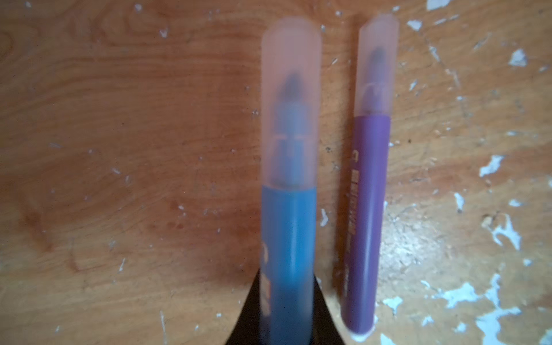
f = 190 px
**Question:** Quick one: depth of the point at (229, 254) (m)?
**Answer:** about 0.108 m

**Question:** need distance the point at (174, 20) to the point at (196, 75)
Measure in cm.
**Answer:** about 2.7 cm

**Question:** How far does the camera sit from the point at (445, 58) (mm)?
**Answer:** about 88 mm

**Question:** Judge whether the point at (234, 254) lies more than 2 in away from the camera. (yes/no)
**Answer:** yes

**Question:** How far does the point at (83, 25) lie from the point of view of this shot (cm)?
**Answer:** about 10.2 cm

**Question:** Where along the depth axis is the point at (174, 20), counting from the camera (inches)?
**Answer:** about 3.8 in

